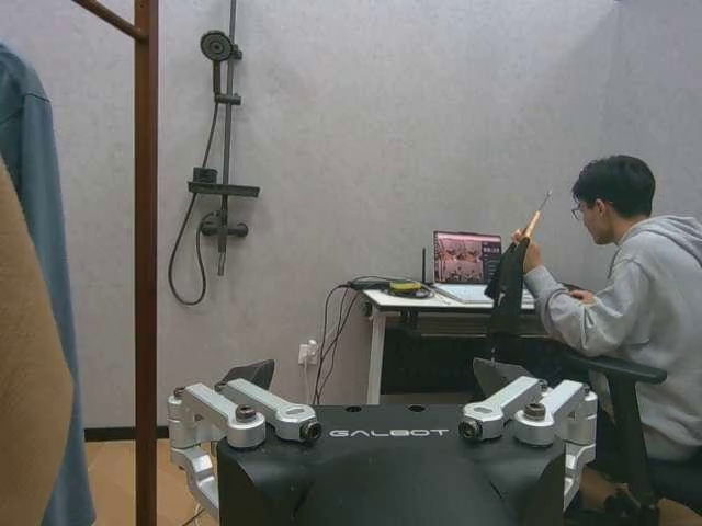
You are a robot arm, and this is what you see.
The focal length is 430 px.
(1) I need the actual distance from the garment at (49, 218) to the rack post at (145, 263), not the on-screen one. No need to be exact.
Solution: The distance is about 0.53 m.
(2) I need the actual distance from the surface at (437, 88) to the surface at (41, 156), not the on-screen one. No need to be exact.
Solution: The distance is about 1.78 m.
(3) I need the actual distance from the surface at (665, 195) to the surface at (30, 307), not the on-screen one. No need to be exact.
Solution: The distance is about 2.16 m.
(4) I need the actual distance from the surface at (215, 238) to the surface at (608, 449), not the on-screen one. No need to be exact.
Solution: The distance is about 1.55 m.
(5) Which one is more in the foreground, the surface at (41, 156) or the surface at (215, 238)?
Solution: It looks like the surface at (41, 156) is nearer.
